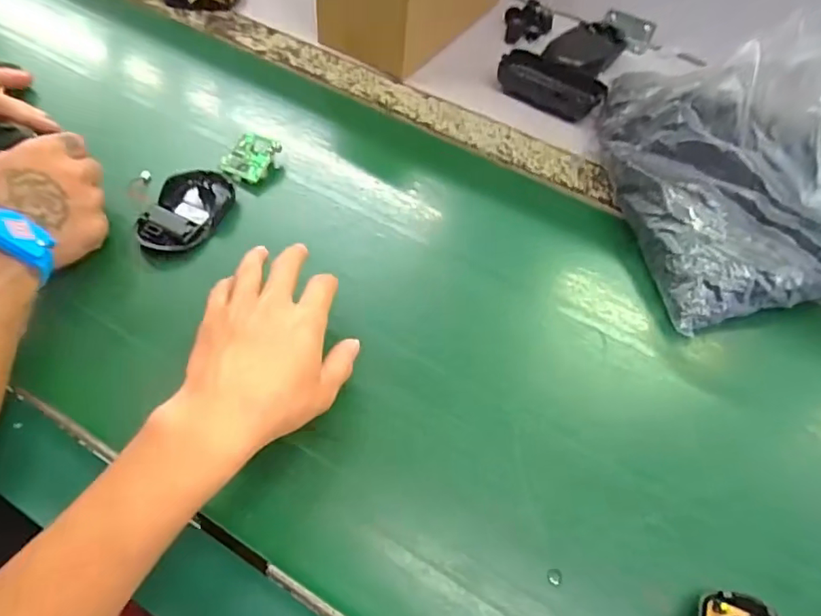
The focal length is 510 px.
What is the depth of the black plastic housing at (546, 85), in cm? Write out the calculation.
Edge pixels: (499, 62), (599, 104)
Actual span ≈ 11.2 cm
Span in pixels = √((599 - 499)² + (104 - 62)²) = 108 px
Depth = focal length · actual span / span in pixels = 510 · 11.2 / 108 = 52.9 cm
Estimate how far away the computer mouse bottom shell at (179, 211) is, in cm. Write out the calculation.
Edge pixels: (214, 170), (154, 251)
Actual span ≈ 8.6 cm
Span in pixels = √((214 - 154)² + (251 - 170)²) = 101 px
Depth = focal length · actual span / span in pixels = 510 · 8.6 / 101 = 43.4 cm
